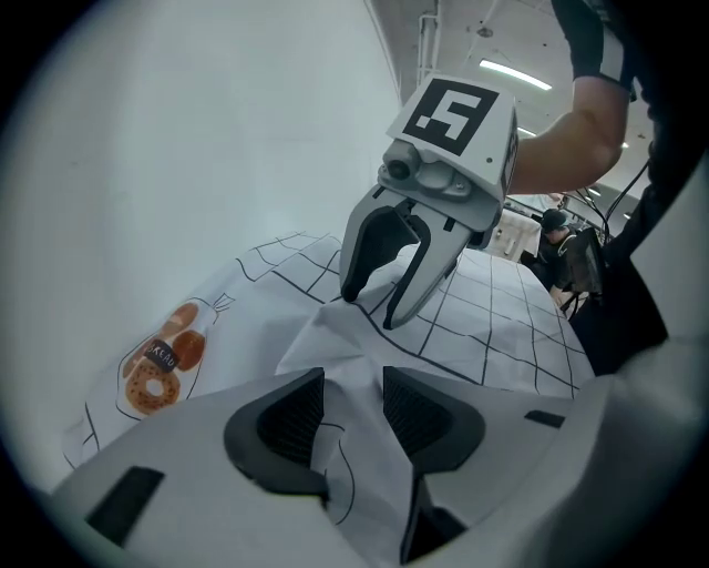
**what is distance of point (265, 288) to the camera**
202 millimetres.

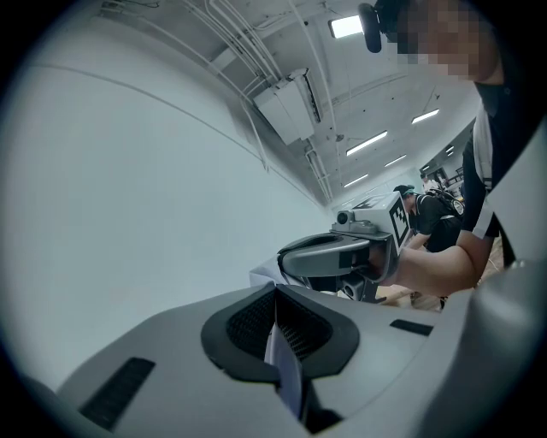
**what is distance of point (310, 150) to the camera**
2248 millimetres.

